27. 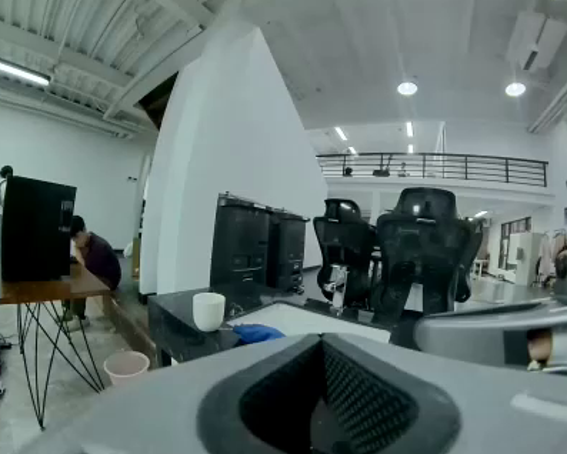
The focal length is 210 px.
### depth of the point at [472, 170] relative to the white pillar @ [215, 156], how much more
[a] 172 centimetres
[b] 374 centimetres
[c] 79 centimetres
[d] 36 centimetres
[b] 374 centimetres

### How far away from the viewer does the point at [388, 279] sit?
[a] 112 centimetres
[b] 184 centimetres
[a] 112 centimetres

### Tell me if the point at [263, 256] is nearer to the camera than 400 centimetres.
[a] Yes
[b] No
[a] Yes

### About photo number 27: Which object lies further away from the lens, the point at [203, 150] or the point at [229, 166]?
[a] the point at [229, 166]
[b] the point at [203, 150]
[a] the point at [229, 166]

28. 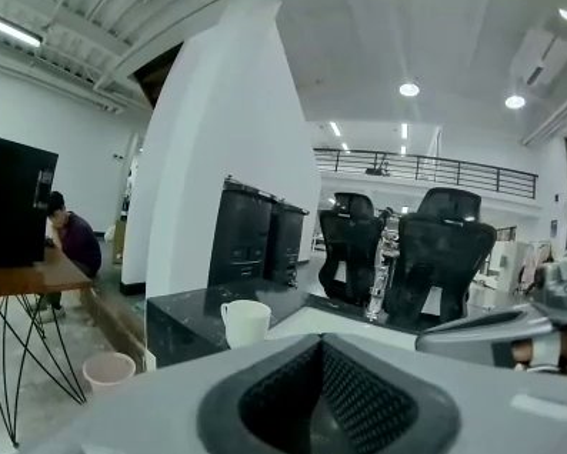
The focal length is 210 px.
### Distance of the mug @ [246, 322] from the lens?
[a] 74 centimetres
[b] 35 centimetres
[b] 35 centimetres

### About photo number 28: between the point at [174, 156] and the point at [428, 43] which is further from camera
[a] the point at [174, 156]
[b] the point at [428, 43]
[b] the point at [428, 43]

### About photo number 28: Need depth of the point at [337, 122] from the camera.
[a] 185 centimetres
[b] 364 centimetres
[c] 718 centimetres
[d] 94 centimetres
[c] 718 centimetres

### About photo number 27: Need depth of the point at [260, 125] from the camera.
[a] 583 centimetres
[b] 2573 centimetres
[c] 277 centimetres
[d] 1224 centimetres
[c] 277 centimetres

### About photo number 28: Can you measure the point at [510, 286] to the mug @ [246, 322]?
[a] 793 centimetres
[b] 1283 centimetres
[a] 793 centimetres

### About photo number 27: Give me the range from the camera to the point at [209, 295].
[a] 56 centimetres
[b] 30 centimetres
[a] 56 centimetres

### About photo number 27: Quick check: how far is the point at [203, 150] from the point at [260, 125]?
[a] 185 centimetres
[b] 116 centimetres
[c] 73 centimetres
[a] 185 centimetres

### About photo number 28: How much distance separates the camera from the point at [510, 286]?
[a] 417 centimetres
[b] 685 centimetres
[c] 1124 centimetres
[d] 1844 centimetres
[a] 417 centimetres

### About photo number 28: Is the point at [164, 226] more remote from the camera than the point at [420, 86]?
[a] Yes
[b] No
[b] No

